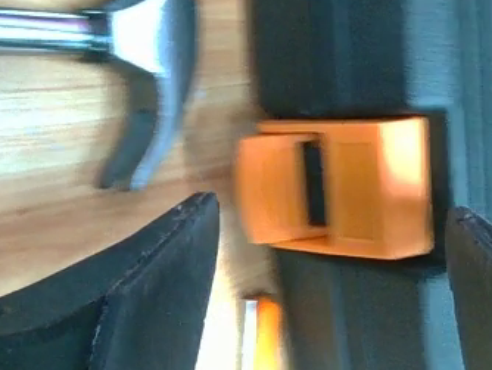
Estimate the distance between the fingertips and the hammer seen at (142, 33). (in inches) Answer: About 2.5 inches
